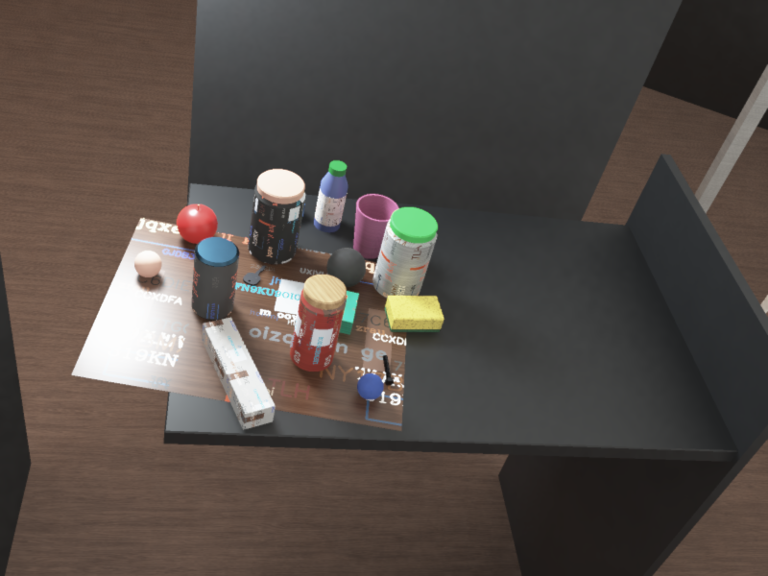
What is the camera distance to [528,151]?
1.850 metres

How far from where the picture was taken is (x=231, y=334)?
1253 mm

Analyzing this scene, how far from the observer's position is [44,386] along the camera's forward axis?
2.285 m

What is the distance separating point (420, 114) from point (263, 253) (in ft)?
1.758

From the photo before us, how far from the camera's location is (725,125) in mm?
4240

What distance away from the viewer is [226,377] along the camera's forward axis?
1.202m

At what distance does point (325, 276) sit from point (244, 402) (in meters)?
0.215

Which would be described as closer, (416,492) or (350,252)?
(350,252)

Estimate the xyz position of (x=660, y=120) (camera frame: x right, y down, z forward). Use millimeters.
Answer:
(1368, -828, 4138)

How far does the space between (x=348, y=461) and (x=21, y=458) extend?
2.723 ft

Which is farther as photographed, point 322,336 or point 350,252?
point 350,252

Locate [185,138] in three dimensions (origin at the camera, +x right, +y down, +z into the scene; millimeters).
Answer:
(-767, -577, 3240)

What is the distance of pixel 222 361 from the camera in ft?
3.974

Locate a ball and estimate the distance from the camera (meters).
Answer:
[370,386], 1.236 meters

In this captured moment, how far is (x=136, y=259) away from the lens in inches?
52.45

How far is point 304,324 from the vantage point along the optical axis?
1.213m

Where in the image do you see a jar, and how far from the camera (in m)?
[318,323], 1.201 m

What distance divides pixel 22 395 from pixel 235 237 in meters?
1.122

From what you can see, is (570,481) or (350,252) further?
(570,481)
